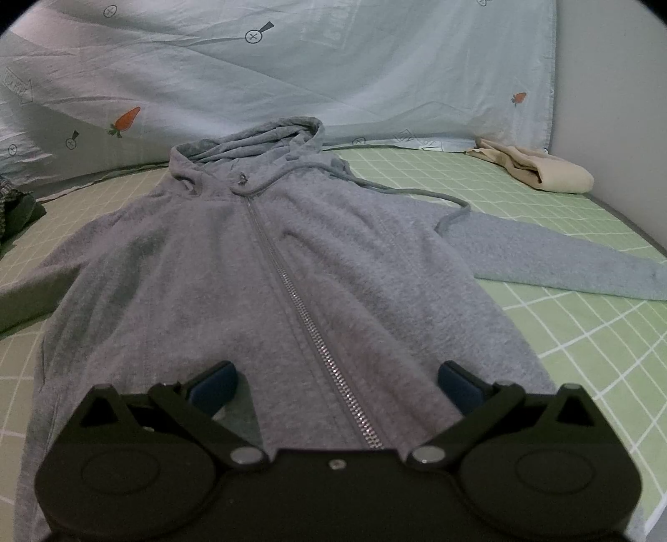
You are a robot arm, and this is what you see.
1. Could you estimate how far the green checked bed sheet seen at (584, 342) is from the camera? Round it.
18 centimetres
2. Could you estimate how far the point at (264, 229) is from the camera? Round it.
25 centimetres
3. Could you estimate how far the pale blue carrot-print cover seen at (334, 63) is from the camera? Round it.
44 centimetres
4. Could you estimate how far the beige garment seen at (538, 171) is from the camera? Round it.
45 centimetres
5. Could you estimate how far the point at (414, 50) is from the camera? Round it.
45 centimetres
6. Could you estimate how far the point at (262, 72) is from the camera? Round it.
43 centimetres
